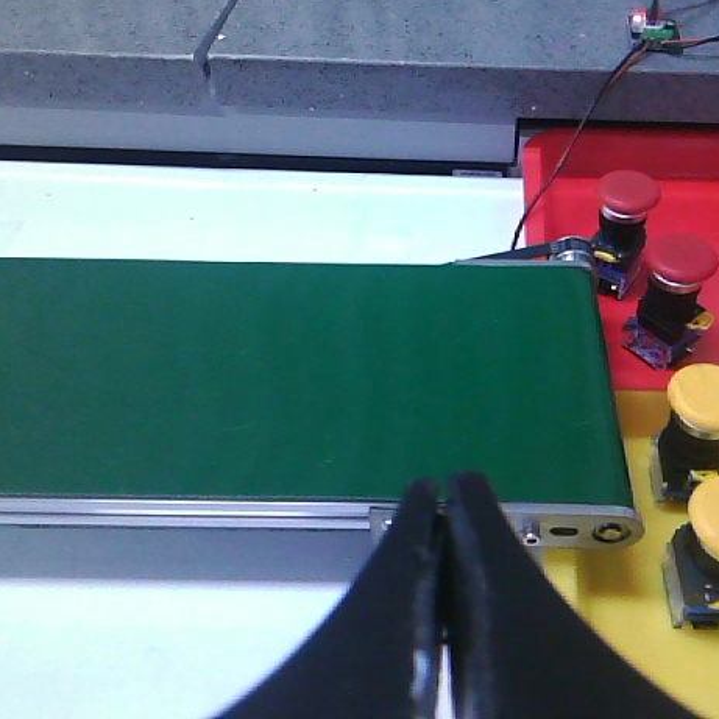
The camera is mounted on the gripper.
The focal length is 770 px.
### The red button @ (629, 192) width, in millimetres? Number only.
35

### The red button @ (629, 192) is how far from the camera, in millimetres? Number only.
455

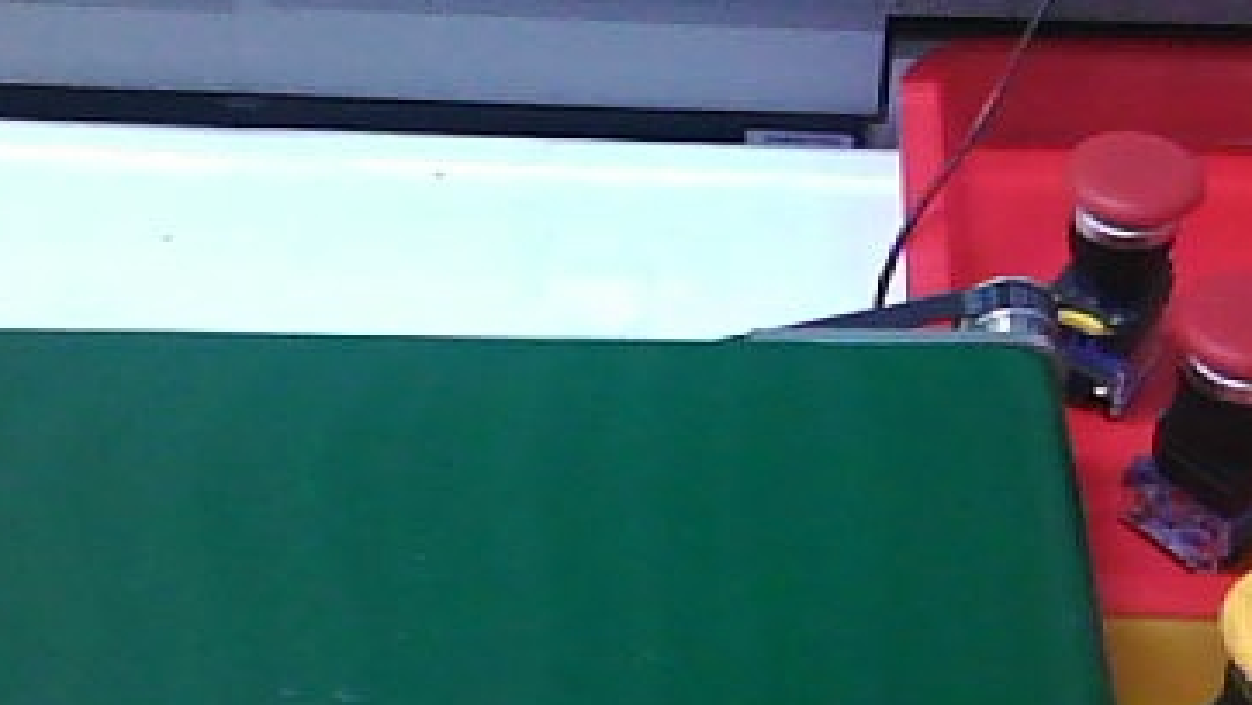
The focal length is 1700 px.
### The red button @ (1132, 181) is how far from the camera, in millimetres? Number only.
455

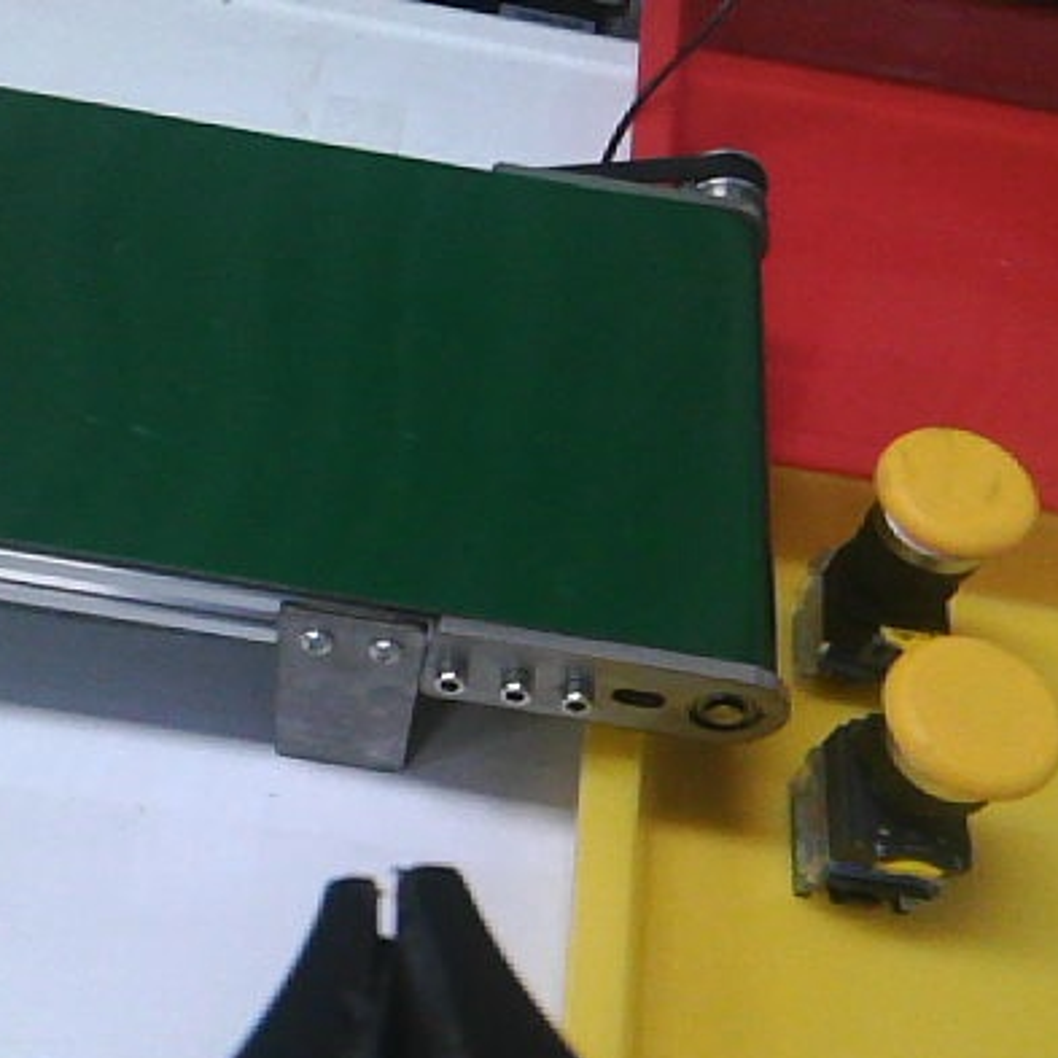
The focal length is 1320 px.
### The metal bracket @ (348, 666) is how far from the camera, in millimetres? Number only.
299

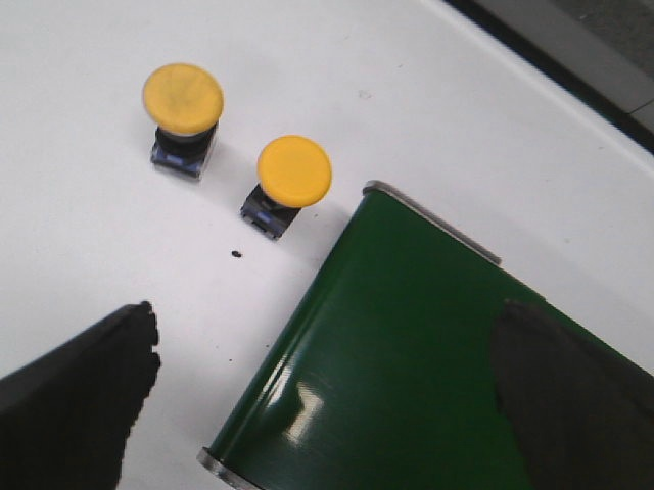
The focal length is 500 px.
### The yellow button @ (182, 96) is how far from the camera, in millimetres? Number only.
245

